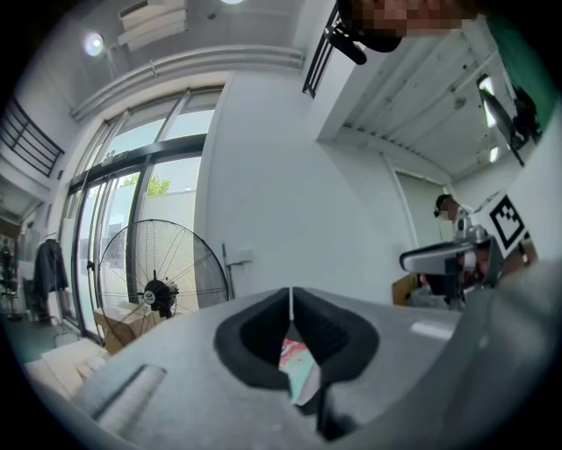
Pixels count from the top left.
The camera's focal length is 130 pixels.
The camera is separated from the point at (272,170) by 112.5 centimetres.
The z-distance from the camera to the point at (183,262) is 66.8 centimetres.
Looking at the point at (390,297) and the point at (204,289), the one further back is the point at (390,297).
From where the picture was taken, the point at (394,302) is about 106.6 centimetres away.
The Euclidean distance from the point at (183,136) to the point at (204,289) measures 192.6 centimetres.
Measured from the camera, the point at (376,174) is 144.7 centimetres away.
